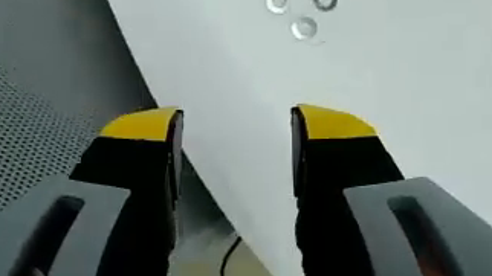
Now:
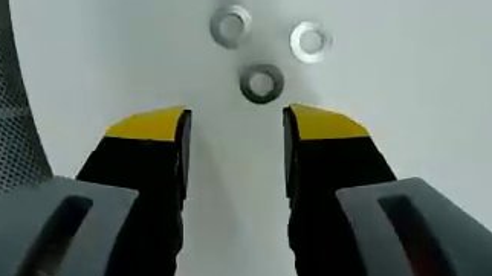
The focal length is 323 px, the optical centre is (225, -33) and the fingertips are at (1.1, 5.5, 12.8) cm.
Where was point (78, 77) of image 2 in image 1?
[186, 57]
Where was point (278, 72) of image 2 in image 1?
[312, 20]
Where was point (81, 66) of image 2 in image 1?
[187, 50]
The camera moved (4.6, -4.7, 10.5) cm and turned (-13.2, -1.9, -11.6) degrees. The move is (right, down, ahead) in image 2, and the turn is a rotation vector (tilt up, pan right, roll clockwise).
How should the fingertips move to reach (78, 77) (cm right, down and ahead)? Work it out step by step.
Same point in image 1: (186, 57)
Lens distortion: too large to triangulate
Depth by eye: about 14.2 cm
Right of the camera: about -7.3 cm
Down from the camera: about 5.5 cm
From the fingertips = (right, down, depth) - fingertips = (-7.3, 5.5, 14.2) - (1.1, 5.5, 12.8) = (-8.4, 0.0, 1.4) cm
Between the fingers? no
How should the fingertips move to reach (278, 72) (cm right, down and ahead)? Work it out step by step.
Same point in image 1: (312, 20)
Lens distortion: small
With the camera's turn undone = (312, 20) rotated by (13.2, 1.9, 11.6) degrees = (317, -37)
Shift in y = -37 - 72 = -109 px
Pixels from centre = -37 - (-33) = -4 px
Depth = (focal length * move down - pixels from centre * move ahead) / shift = (323 * (-4.7) - (-4) * 10.5) / (-109) = (-1518.1 - (-42)) / (-109) = -1476.1 / (-109) = 13.5 cm
Right of the camera: about 2.3 cm
Down from the camera: about 4.6 cm
From the fingertips = (right, down, depth) - fingertips = (2.3, 4.6, 13.5) - (1.1, 5.5, 12.8) = (1.2, -0.9, 0.7) cm
Between the fingers? maybe
